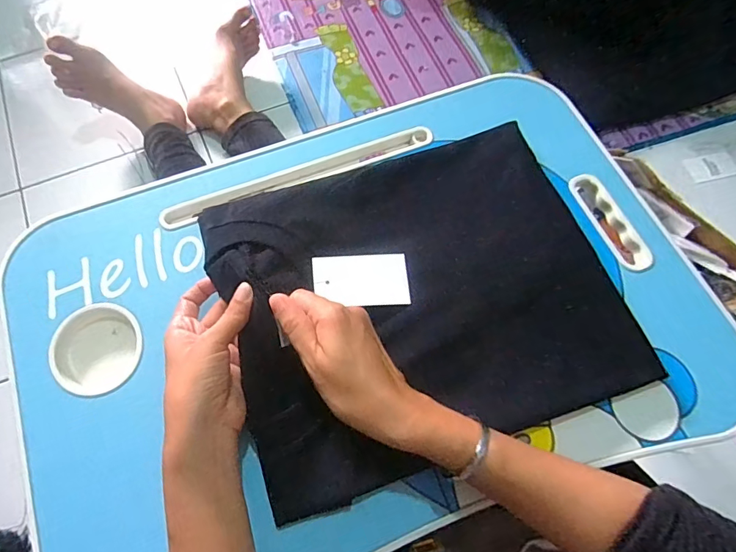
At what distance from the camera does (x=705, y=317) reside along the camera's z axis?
0.449 metres

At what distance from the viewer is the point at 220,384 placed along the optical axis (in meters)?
0.305

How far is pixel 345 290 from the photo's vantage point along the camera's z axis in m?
0.385

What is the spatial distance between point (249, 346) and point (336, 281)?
0.302 ft

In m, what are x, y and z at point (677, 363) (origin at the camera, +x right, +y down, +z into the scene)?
(0.256, 0.074, 0.424)

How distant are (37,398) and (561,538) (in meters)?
0.396

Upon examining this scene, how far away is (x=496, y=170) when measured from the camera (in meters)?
0.450

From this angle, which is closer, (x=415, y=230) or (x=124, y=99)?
(x=415, y=230)

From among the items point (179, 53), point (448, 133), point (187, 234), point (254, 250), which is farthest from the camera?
point (179, 53)

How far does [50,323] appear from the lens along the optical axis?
368 millimetres

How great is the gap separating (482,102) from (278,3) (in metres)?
0.585

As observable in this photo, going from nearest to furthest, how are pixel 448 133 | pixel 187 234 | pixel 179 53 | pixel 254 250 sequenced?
pixel 254 250
pixel 187 234
pixel 448 133
pixel 179 53

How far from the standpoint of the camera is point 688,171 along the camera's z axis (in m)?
0.832

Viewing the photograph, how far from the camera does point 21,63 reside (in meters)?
0.763

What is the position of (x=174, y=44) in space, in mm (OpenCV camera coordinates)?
(-370, -441, 828)

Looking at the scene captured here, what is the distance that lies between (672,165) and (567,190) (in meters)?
0.492

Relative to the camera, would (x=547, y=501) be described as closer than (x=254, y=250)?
Yes

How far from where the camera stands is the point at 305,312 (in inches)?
12.91

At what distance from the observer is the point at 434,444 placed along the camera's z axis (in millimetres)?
297

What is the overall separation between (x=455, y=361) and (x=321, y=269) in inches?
5.44

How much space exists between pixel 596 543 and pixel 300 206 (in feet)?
1.026

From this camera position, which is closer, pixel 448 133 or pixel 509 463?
pixel 509 463

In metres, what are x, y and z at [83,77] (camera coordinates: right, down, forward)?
(-0.426, -0.296, 0.631)
